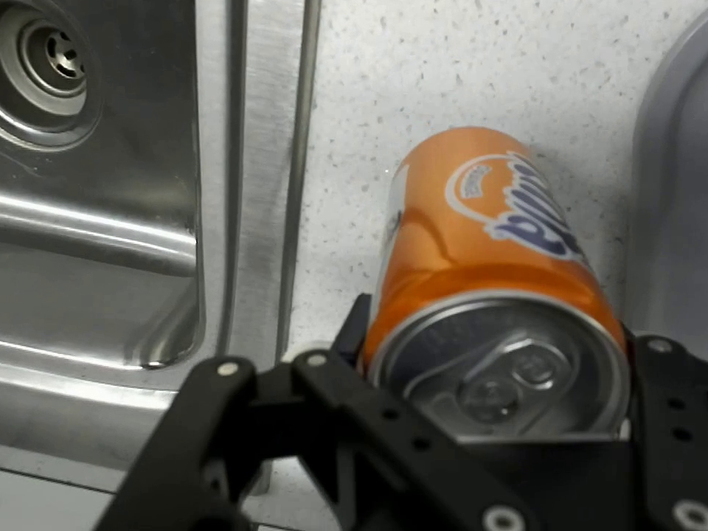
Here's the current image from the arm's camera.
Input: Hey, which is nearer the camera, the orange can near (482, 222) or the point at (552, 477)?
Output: The point at (552, 477)
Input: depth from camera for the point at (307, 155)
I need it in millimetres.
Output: 242mm
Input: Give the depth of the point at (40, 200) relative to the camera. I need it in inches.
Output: 16.5in
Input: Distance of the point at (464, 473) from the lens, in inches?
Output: 3.0in
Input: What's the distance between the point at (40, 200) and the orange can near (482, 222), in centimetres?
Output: 39.6cm
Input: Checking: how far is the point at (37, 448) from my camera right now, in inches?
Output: 15.6in
